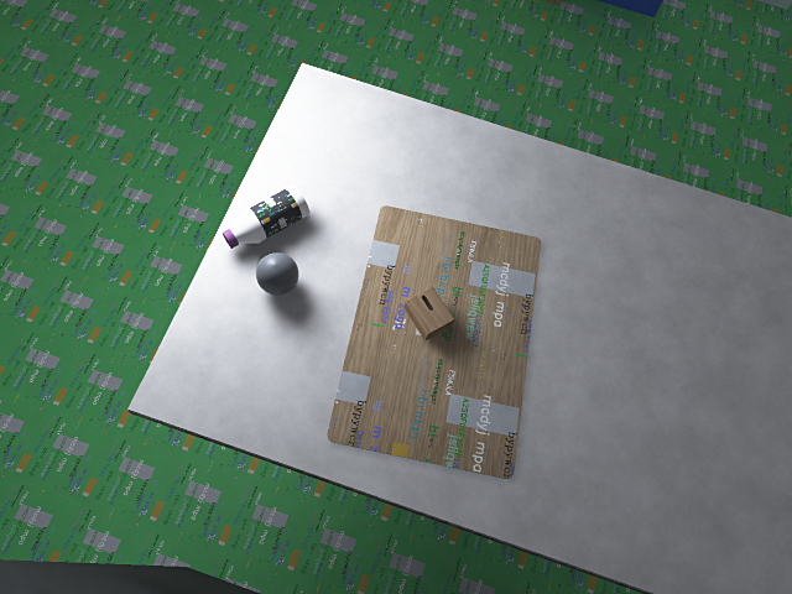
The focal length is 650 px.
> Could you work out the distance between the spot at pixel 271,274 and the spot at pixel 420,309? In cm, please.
23.5 cm
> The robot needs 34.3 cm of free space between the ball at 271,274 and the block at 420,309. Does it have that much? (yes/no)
no
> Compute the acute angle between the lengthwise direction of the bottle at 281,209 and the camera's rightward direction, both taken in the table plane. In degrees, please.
36 degrees
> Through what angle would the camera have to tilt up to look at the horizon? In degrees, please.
67 degrees
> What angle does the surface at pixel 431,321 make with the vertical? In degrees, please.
90 degrees
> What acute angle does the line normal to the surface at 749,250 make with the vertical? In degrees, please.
0 degrees
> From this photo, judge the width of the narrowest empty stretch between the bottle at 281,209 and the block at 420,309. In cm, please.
22.1 cm
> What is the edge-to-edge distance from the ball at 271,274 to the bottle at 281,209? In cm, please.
3.6 cm
